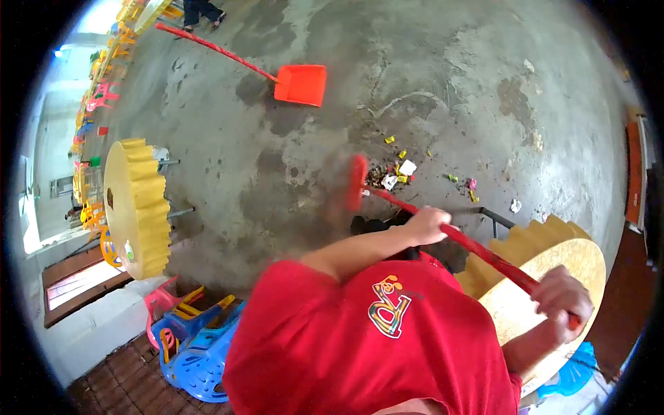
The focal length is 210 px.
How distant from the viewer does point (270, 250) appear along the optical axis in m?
1.47

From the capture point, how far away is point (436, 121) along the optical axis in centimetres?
102.1

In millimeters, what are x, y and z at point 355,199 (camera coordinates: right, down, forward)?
(108, -104, 1252)

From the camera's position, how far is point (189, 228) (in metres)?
1.66

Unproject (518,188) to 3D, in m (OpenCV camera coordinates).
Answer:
(1.127, -0.178, 0.951)

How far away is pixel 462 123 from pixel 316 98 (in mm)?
889

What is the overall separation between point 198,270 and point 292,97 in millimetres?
1755

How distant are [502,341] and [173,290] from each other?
8.423 ft

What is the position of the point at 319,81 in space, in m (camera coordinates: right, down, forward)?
(-0.106, -0.814, 1.085)

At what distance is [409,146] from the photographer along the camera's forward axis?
1112 millimetres

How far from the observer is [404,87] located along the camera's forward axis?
1.01 meters

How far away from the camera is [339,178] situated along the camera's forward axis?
124.8cm

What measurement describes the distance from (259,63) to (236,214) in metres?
1.16

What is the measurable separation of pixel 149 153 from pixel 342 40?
1442 millimetres

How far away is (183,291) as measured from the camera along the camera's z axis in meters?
1.61

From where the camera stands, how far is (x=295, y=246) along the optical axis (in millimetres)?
1412

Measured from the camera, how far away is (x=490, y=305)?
0.49 metres

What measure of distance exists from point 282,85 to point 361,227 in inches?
40.10
